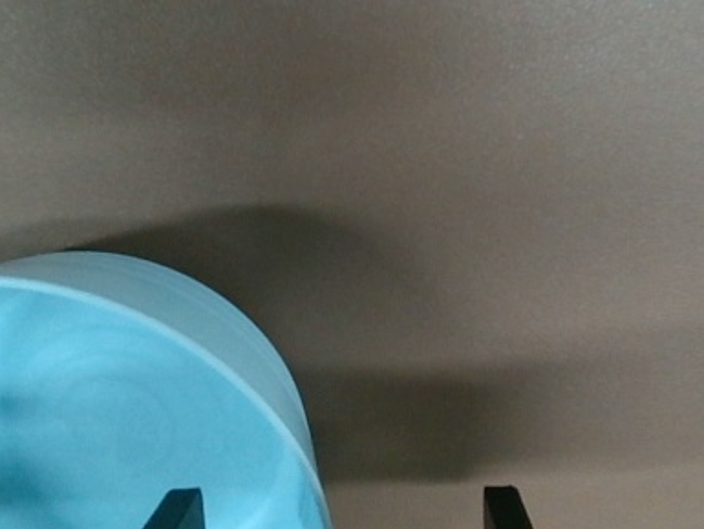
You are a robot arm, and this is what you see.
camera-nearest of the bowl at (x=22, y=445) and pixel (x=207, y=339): pixel (x=207, y=339)
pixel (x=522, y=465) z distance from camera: 18.2 centimeters
